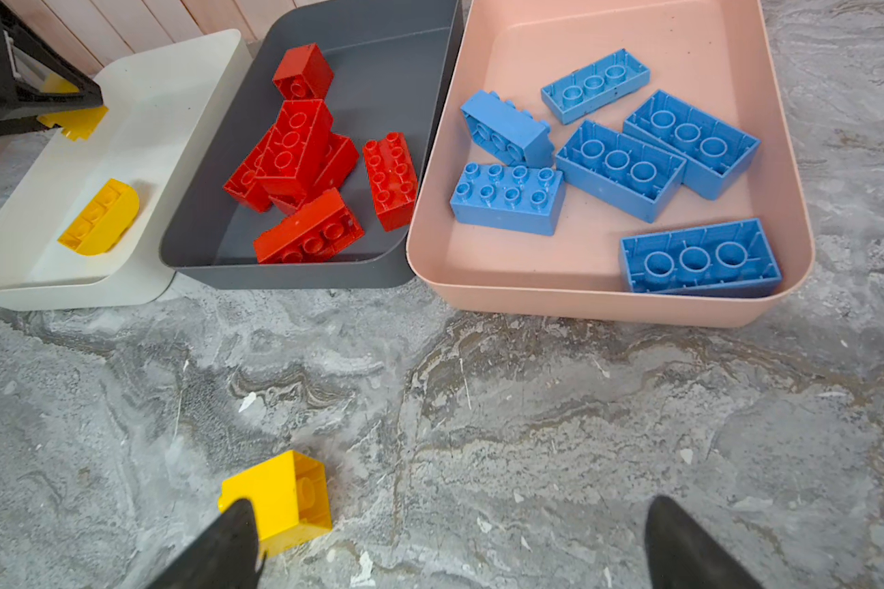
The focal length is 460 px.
**A gripper heading camera-right to come level with the yellow lego at x=283, y=484 halts here. Which error is this, overshot or stopped short?**
overshot

**If this photo were rotated 180 degrees, would the yellow lego at x=283, y=484 end up left of centre?**
no

